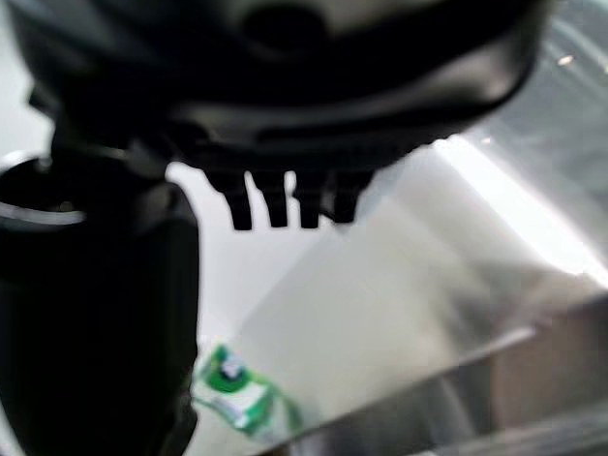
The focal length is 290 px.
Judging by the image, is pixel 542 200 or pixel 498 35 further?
pixel 542 200

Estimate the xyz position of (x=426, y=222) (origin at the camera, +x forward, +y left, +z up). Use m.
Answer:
(0.246, -0.103, 0.005)

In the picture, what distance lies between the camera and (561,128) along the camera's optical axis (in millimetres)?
177

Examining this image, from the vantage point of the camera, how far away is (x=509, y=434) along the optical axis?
12.1cm

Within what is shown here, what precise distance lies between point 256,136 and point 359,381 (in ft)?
0.570

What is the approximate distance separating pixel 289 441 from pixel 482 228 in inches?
6.71

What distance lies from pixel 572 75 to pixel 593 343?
19.8 centimetres

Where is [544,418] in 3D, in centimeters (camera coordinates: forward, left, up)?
(11.3, -9.6, -7.6)

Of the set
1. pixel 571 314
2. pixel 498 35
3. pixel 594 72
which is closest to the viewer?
pixel 498 35

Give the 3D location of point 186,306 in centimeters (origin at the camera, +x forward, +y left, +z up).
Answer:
(6.9, 2.8, -1.9)

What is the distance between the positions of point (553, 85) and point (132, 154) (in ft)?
0.895

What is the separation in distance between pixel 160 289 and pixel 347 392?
0.546ft

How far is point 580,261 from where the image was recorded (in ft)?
0.391

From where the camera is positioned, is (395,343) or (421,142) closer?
(421,142)

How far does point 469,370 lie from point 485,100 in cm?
11.0

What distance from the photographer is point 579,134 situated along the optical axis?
16.2 centimetres

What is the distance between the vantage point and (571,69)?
0.673ft

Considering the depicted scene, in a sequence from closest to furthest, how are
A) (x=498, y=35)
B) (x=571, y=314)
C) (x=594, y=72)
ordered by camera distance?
1. (x=498, y=35)
2. (x=571, y=314)
3. (x=594, y=72)

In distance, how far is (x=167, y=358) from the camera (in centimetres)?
6.7

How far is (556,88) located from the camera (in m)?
0.204

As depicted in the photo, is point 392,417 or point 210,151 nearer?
point 210,151

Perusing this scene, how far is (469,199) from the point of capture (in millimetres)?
209

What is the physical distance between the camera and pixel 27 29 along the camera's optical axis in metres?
0.045
